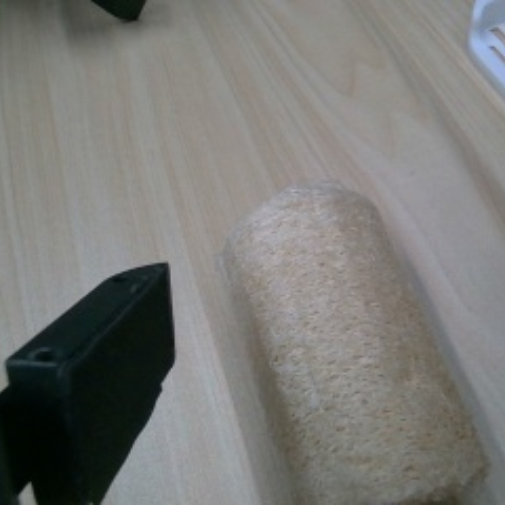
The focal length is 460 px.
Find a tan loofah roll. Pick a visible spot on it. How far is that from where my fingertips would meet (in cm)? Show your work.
Where the fingertips would meet: at (353, 279), depth ~ 11.2 cm
Tan loofah roll: at (375, 432), depth ~ 9.4 cm
Forward = object depth - fingertip depth = 9.4 - 11.2 = -1.8 cm
Right of the fingertips ~ 0.3 cm
Down from the fingertips ~ 3.1 cm
Total distance = sqrt(forward**2 + right**2 + down**2) = sqrt((-1.8)**2 + 0.3**2 + 3.1**2) = 3.6 cm
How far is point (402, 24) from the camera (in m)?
0.230
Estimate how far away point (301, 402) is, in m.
0.101
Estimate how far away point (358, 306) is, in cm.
10.8
